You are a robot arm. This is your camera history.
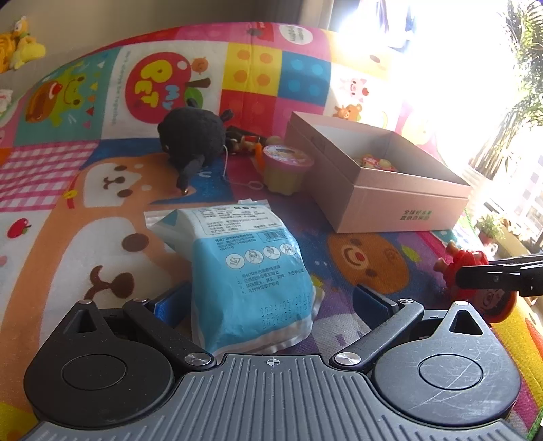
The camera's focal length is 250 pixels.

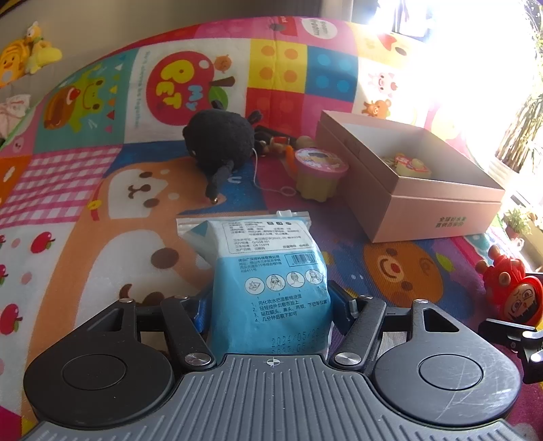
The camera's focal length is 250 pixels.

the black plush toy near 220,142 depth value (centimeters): 25.3
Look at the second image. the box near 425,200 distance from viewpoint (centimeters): 19.5
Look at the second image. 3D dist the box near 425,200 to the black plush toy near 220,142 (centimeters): 20.7
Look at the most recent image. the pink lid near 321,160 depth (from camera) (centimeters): 24.5
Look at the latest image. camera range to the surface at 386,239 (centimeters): 21.8
